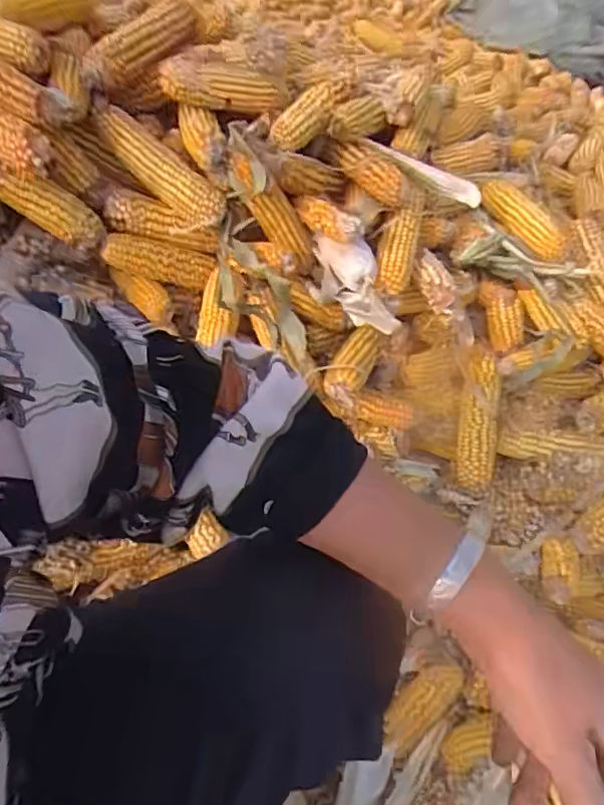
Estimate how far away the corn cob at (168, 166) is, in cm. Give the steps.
Edges: (95, 107), (220, 222)
Physical span ≈ 19.8 cm
Span in the image = √((220 − 95)² + (222 − 107)²) = 170 px
Focal length ≈ 570 px
Distance = focal length × physical span / span in the image = 570 × 19.8 / 170 = 66.4 cm
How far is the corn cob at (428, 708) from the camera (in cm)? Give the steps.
Edges: (460, 666), (385, 744)
Physical span ≈ 13.5 cm
Span in the image = √((460 − 385)² + (744 − 666)²) = 108 px
Distance = focal length × physical span / span in the image = 570 × 13.5 / 108 = 71.2 cm
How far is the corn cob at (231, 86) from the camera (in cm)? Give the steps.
Edges: (158, 76), (288, 98)
Physical span ≈ 15.7 cm
Span in the image = √((288 − 158)² + (98 − 76)²) = 132 px
Distance = focal length × physical span / span in the image = 570 × 15.7 / 132 = 67.8 cm
